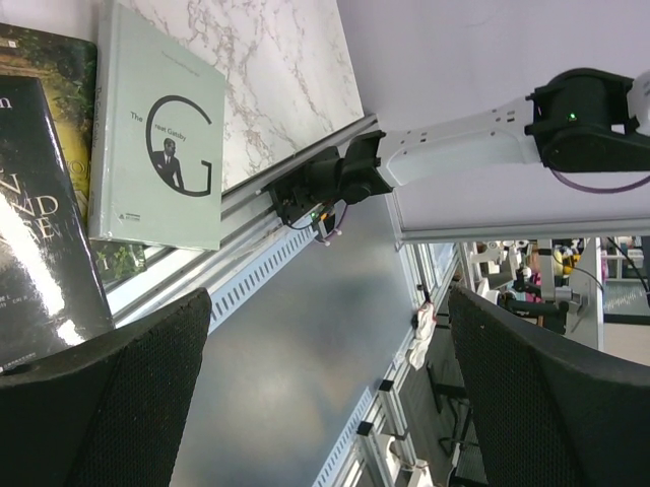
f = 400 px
Prompt: Without touching the camera, which way should the grey-green book at <158, 103> be moved sideways so that it's centred horizontally in the frame?
Response: right

Prompt: The dark illustrated book at <53, 299> stays put; if you carried the grey-green book at <158, 103> there, would you move it right or left across the image?
Response: left

Prompt: Does forward motion of 1 in put the gripper's fingertips on the near side of the point level with the dark illustrated book at <53, 299>?
Response: yes

